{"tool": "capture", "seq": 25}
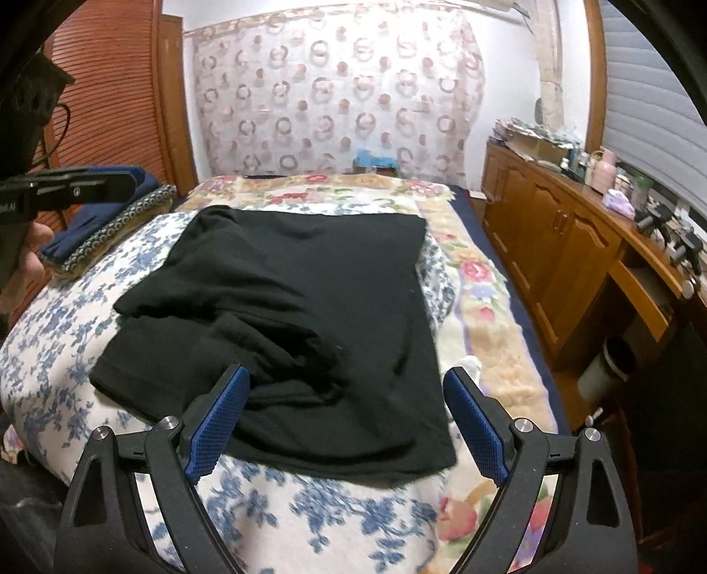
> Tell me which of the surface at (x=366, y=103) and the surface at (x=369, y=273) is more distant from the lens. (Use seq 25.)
surface at (x=366, y=103)
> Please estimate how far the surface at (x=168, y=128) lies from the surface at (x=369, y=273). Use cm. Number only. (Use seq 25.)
154.5
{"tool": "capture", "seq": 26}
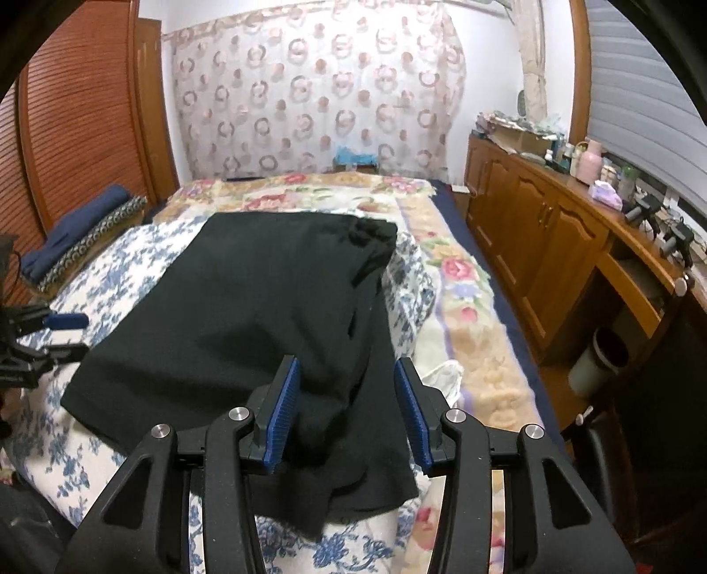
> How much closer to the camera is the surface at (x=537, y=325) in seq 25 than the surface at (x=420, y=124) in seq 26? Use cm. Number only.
53.7
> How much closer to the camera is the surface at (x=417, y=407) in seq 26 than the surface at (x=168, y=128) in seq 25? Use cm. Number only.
97.2
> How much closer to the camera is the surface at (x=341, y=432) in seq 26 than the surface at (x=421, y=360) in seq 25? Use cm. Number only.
5.4
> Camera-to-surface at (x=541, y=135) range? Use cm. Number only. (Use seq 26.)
103.0
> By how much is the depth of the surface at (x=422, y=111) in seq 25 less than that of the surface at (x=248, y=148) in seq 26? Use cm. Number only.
25.2
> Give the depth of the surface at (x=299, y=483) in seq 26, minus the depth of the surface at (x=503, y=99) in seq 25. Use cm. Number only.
-131.7
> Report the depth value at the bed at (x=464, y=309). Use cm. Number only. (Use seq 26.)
61.3
